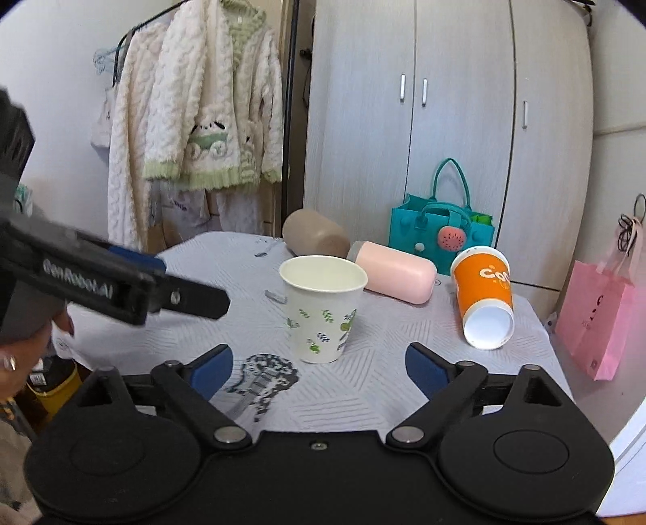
Q1. Please identify which of the point at [235, 398] and the point at [418, 241] is nearest the camera.
A1. The point at [235, 398].

Q2. Please identify which of the point at [326, 197] and the point at [249, 250] is nearest the camera.
A2. The point at [249, 250].

Q3. Please identify which of the point at [573, 239] and the point at [337, 237] is nearest the camera.
A3. The point at [337, 237].

Q4. Compute the depth of the point at [531, 152] in camera coordinates.
A4. Approx. 0.752 m.

